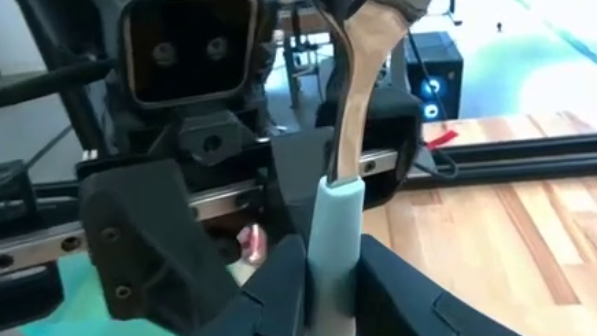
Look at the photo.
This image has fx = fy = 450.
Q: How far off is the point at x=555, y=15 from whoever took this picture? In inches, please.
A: 140.4 inches
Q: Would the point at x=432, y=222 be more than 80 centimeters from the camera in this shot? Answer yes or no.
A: no
